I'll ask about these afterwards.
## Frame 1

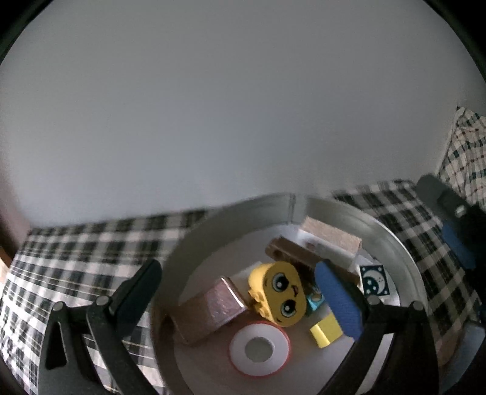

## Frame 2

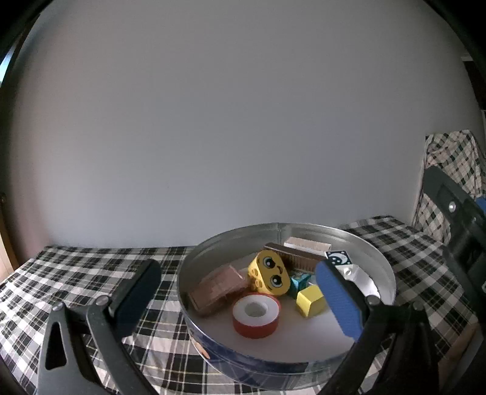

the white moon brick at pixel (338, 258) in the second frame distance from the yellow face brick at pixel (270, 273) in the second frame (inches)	3.5
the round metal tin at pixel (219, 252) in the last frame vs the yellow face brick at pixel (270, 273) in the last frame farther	round metal tin
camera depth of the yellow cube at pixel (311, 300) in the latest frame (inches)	6.9
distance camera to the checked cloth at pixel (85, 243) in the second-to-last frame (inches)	10.9
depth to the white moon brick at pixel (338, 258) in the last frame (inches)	7.8
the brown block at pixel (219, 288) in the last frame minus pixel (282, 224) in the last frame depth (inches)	-4.5
